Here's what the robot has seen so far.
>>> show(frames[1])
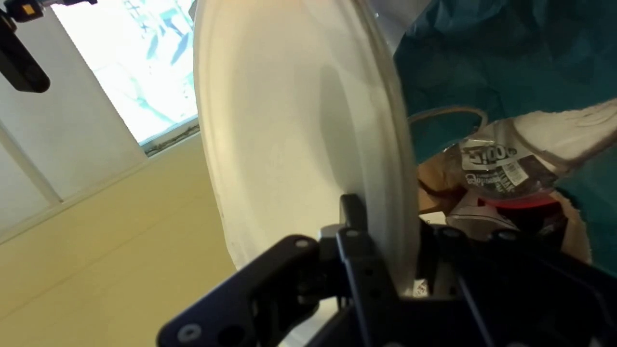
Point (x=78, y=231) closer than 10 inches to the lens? No.
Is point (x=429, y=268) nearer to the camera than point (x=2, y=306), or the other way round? point (x=429, y=268)
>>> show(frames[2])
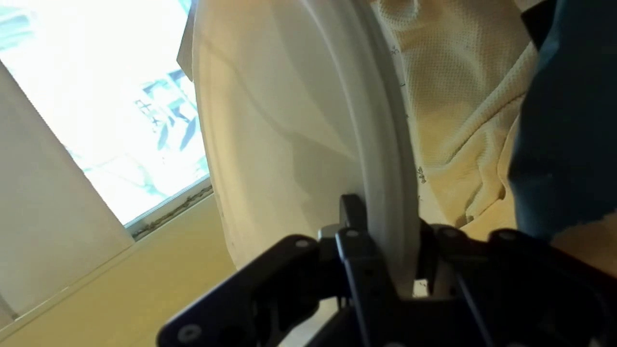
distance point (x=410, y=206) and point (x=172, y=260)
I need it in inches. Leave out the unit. 28.2
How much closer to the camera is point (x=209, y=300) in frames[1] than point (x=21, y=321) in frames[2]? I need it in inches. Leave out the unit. 20.4
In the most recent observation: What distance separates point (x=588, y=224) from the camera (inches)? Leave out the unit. 6.3
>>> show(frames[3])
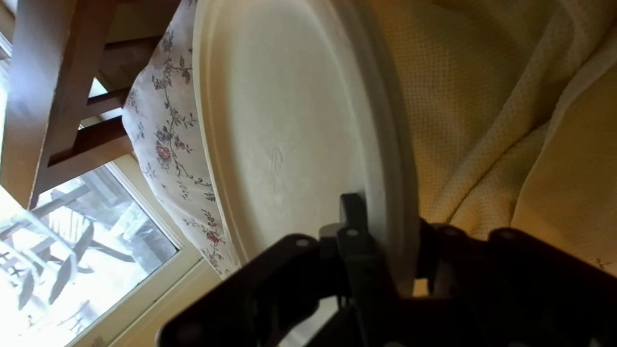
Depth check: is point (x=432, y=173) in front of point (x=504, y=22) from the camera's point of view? No.
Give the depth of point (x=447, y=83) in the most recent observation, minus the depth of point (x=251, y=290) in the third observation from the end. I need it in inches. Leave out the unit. 7.8
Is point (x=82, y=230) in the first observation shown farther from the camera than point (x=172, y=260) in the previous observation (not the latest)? Yes.
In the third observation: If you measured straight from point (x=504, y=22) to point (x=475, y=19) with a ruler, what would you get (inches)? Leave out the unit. 0.8
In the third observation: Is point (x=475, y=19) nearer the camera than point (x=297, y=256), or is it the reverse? point (x=297, y=256)
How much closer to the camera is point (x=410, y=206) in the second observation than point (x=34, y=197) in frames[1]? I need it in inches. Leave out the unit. 27.6
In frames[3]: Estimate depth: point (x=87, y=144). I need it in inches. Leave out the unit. 21.6
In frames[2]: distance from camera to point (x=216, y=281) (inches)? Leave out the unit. 30.3
